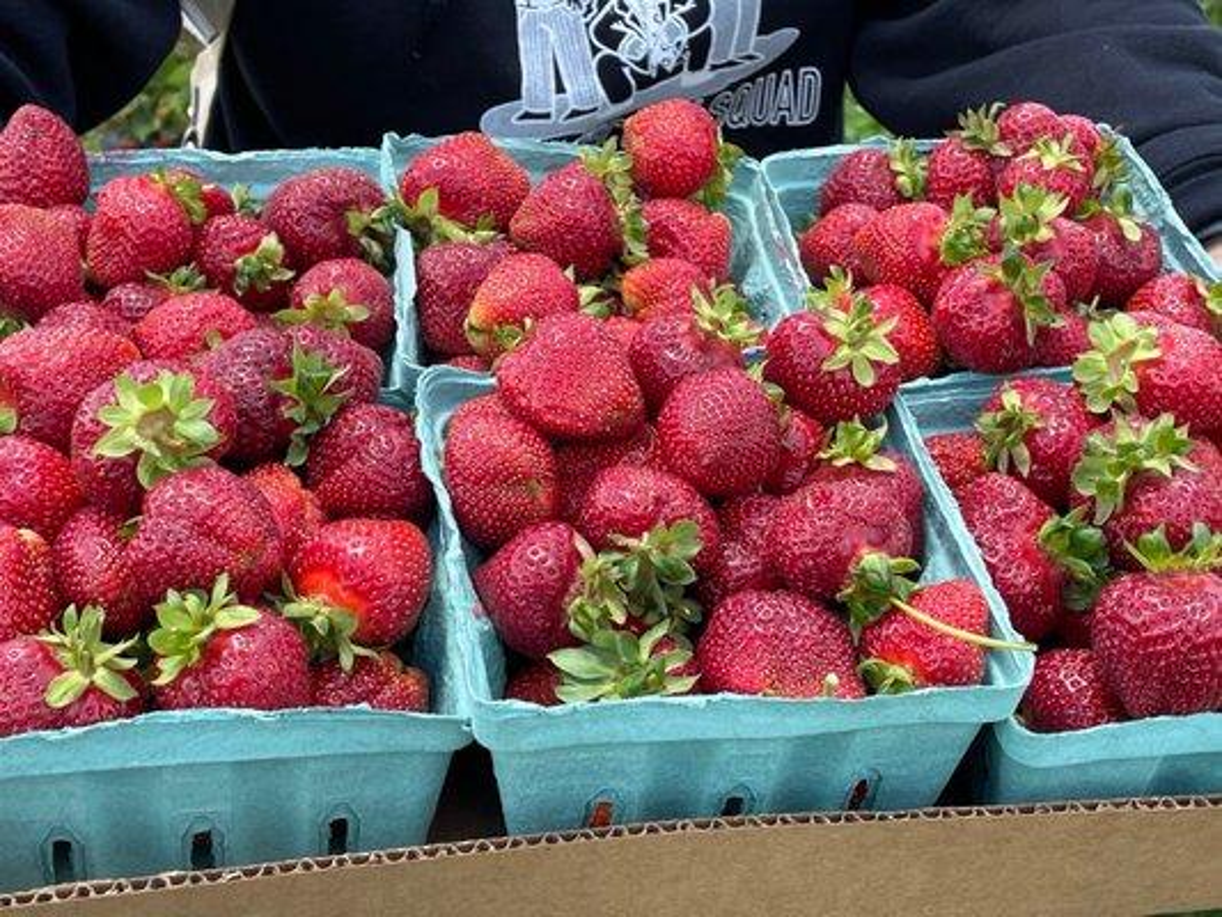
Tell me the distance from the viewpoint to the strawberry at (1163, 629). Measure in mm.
494 mm.
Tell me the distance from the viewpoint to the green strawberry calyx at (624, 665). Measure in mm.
488 mm.
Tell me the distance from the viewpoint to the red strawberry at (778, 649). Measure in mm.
494 mm.
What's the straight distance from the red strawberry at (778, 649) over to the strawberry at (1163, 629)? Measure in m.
0.082 m.
